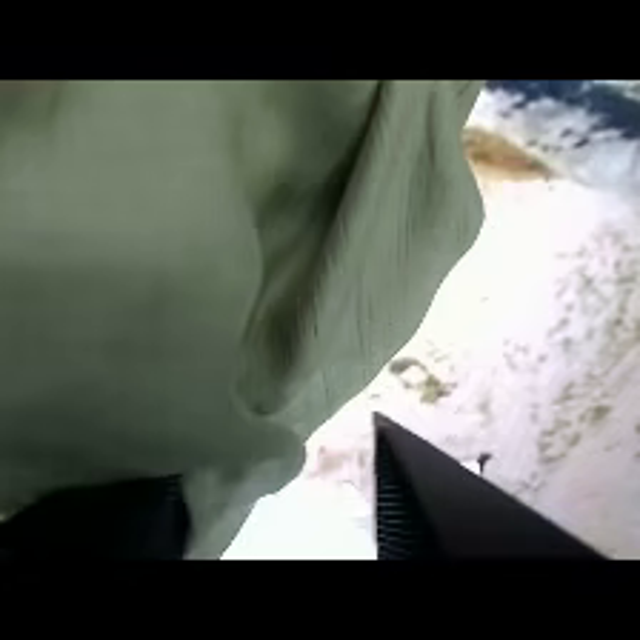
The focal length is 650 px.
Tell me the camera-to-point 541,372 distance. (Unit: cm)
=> About 20.1 centimeters.
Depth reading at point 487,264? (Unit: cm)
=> About 18.8 centimeters.
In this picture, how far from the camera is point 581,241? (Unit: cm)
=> About 18.9 centimeters.
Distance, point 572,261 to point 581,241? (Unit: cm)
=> About 0.6 centimeters.
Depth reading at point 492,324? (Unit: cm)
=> About 19.4 centimeters.
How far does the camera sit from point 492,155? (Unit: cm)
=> About 17.7 centimeters.
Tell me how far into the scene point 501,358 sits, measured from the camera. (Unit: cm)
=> About 19.8 centimeters.
